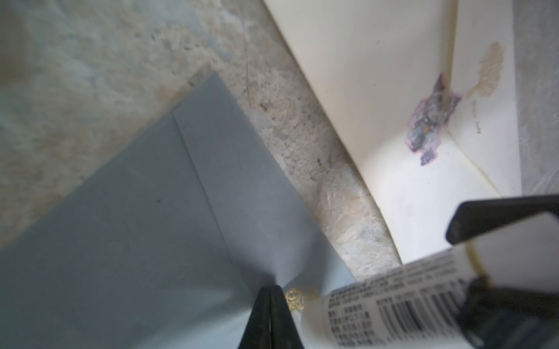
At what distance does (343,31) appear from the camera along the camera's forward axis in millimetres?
71

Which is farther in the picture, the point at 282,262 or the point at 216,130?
the point at 282,262

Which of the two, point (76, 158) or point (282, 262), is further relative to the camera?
point (282, 262)

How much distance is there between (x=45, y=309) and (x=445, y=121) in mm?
186

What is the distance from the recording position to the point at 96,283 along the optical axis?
0.070 meters

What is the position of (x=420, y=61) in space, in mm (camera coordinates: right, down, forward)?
(66, -51, 86)

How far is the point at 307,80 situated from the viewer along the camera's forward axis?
0.241 feet

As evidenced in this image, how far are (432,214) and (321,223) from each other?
82mm

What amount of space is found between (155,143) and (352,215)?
0.093 m

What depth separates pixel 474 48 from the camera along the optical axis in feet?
0.308

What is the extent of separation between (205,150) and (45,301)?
7.2 centimetres

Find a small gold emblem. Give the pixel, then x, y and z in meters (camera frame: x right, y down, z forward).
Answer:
(295, 297), at (0.013, 0.055, 0.103)

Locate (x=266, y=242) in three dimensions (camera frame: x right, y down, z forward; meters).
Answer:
(-0.001, 0.024, 0.088)

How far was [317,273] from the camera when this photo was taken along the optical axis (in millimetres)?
104

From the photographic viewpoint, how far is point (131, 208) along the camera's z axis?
0.217 feet

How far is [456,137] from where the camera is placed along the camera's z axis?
10.9cm

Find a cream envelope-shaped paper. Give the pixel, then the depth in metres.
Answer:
(378, 90), 0.083 metres

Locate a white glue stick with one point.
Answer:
(393,296)

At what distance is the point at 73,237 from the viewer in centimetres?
6.3
